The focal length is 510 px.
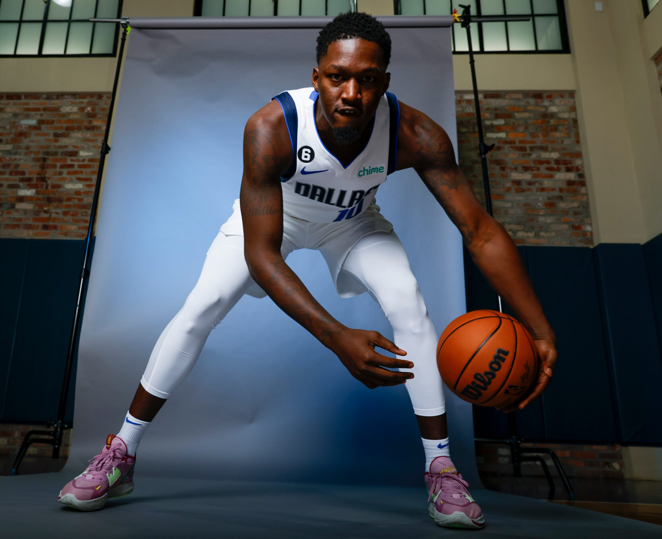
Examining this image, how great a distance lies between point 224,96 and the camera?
3.44m

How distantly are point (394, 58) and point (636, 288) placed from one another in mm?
2462

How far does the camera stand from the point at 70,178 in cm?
441

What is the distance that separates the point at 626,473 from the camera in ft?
11.9

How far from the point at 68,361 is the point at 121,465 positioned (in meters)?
1.56

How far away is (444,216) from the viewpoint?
3096mm

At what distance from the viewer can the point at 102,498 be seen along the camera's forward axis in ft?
4.91

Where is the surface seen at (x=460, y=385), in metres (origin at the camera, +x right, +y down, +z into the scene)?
(0.34, 0.31, 1.35)

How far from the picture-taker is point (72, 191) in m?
4.38

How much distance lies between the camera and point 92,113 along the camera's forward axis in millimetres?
4508

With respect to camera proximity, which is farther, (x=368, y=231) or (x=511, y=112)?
(x=511, y=112)

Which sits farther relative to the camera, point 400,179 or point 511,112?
point 511,112

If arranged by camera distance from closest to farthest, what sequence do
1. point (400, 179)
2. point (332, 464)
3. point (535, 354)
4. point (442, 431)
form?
point (535, 354) → point (442, 431) → point (332, 464) → point (400, 179)

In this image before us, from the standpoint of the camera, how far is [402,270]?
1642mm

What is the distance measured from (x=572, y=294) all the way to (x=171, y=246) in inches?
116

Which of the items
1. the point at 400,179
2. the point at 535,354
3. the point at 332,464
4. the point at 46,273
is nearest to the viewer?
the point at 535,354

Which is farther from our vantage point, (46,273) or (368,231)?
(46,273)

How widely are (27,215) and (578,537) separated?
14.9 ft

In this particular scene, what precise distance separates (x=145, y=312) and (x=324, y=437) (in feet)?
4.16

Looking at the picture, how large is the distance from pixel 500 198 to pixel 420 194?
1322 millimetres

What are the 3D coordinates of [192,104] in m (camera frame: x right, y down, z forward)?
(-0.93, -1.10, 3.42)

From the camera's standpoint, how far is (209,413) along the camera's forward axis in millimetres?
2893

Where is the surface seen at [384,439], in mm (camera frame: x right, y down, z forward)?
(290, 919, 2773)
